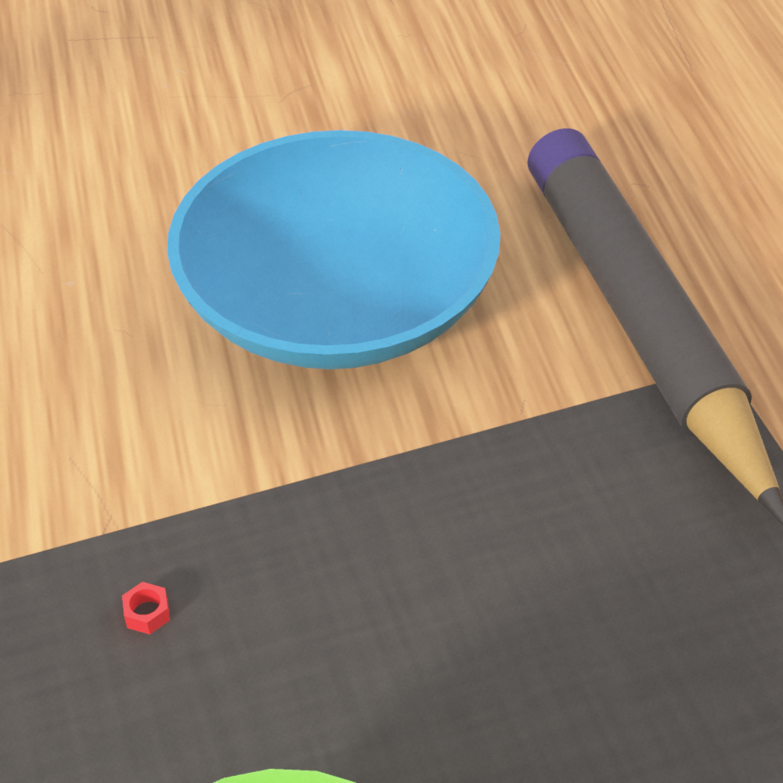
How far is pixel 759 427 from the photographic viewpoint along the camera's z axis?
14.36 inches

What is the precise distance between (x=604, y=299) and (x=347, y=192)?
3.12 inches

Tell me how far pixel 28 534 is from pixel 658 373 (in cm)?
15.9

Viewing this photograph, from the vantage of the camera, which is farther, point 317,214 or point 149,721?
point 317,214

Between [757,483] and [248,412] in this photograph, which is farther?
[248,412]

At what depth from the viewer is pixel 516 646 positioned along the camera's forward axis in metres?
0.32

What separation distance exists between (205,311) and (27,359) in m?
0.06

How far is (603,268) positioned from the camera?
1.262 ft

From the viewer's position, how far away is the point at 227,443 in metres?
0.36

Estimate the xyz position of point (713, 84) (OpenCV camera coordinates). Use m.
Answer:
(0.102, -0.098, 0.461)

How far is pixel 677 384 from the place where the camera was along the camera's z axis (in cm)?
35.6

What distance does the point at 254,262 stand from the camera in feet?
1.31

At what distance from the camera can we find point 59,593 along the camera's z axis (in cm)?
33.3

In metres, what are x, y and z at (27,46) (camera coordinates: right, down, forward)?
(-0.120, -0.114, 0.479)

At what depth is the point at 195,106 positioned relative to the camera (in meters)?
0.46

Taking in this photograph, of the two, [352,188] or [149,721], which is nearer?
[149,721]

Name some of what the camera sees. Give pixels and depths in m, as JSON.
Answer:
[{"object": "nut", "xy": [141, 597], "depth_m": 0.330}, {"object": "bowl", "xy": [333, 247], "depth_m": 0.405}]

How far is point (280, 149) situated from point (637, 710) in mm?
186
